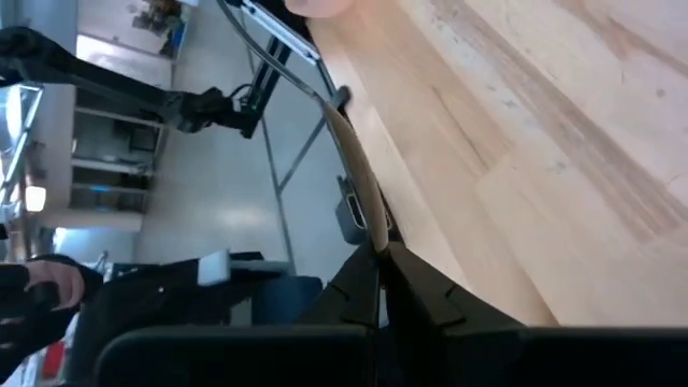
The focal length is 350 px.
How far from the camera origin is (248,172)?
3.469 metres

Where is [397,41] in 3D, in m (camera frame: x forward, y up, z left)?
(0.393, 0.176, -0.059)

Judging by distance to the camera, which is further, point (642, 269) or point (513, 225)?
point (513, 225)

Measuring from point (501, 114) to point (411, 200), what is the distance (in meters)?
0.116

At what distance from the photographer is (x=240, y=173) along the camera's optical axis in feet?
12.071

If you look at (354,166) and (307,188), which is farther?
(307,188)

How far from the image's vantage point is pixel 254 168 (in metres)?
3.342

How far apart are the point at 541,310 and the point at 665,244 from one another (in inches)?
3.17

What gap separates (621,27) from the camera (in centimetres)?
21.3

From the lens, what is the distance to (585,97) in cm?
22.5

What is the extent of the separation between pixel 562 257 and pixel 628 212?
0.151 feet

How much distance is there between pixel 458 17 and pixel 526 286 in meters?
0.245

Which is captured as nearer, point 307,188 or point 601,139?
point 601,139

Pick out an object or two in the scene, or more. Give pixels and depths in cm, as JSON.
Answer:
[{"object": "thin stick", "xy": [376, 238], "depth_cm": 9.9}]

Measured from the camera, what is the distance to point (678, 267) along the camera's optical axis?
0.179 m

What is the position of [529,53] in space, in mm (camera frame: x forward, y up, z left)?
(261, 109, -140)

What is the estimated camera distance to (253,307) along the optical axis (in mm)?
1485

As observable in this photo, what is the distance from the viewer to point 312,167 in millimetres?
2391
